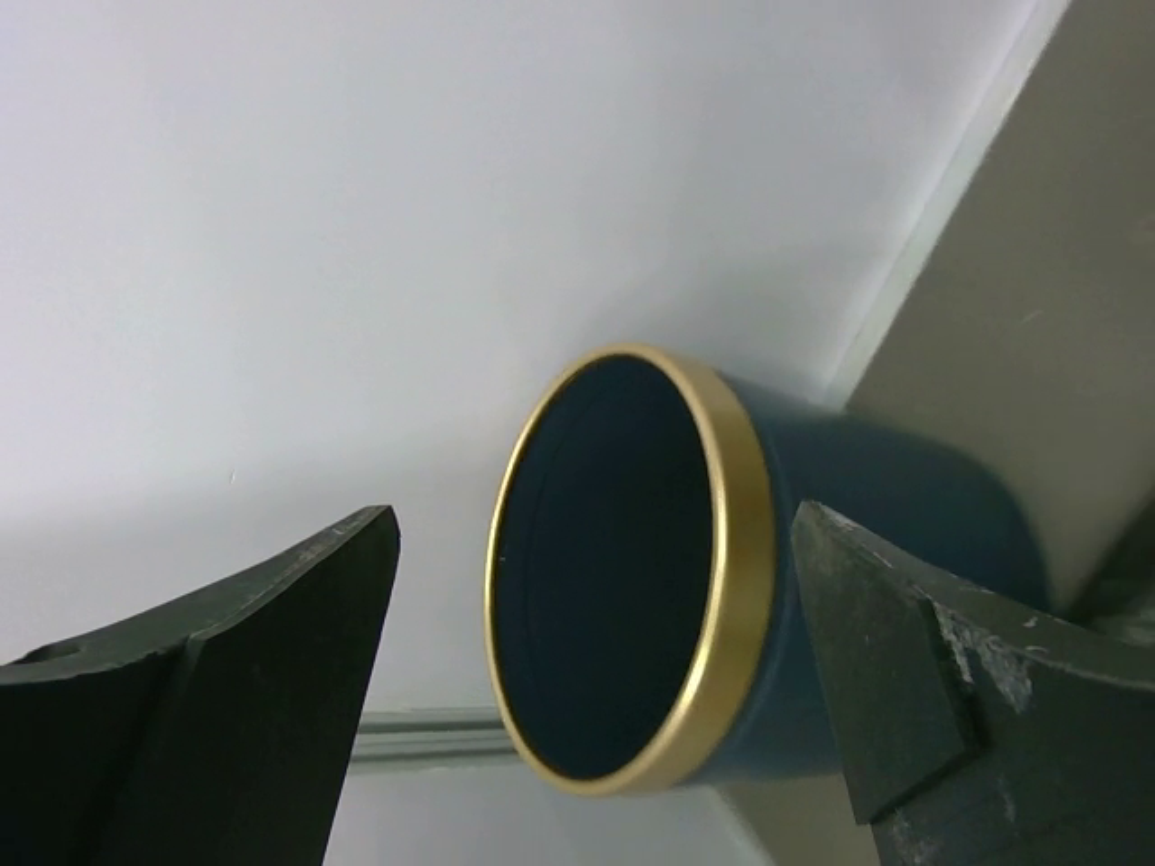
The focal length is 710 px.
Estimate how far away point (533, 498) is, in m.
0.434
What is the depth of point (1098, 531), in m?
0.389
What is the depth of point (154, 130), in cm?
33.6
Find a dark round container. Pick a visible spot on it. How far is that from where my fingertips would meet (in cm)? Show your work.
Where the fingertips would meet: pixel (591, 525), depth ≈ 14.9 cm
Dark round container: pixel (652, 659), depth ≈ 42.3 cm
Forward = object depth − fingertip depth = 42.3 − 14.9 = 27.4 cm
Right of the fingertips ≈ 3.8 cm
Down from the fingertips ≈ 11.6 cm
Straight-line distance = √(forward² + right² + down²) = √(27.4² + 3.8² + 11.6²) = 30.0 cm
